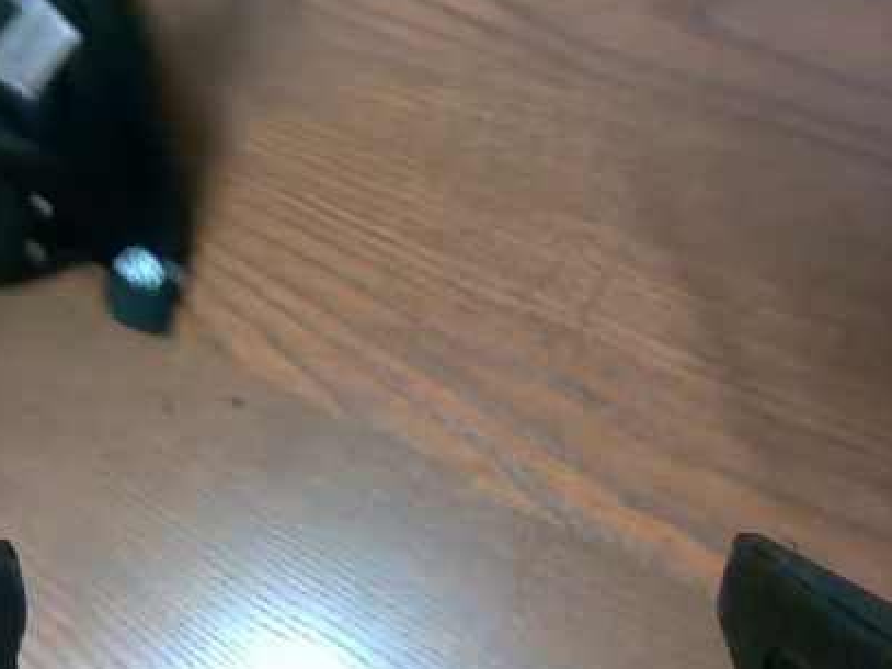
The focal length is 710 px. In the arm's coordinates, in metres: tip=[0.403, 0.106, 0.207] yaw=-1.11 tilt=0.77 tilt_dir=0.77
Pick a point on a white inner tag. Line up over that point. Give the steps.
White inner tag: at (33, 44)
Where the gripper would land: (518, 570)
Error right in the image ≈ -0.178 m
Error up in the image ≈ 0.210 m
Image right, in the arm's axes = (cos(yaw), sin(yaw)) = (cos(-1.11), sin(-1.11)) = (0.445, -0.896)
Image up, in the arm's axes = (-sin(yaw), cos(yaw)) = (0.896, 0.445)
Move = error right × image right + error up × image up = -0.178 × (0.445, -0.896) + 0.210 × (0.896, 0.445) = (0.109, 0.253) m
Target = tip + move = (0.403, 0.106) + (0.109, 0.253) = (0.512, 0.359) m
Length of the move = √(0.109² + 0.253²) = 0.275 m
Already lined up (within 0.02 m)? 0.275 ≥ 0.02, so no
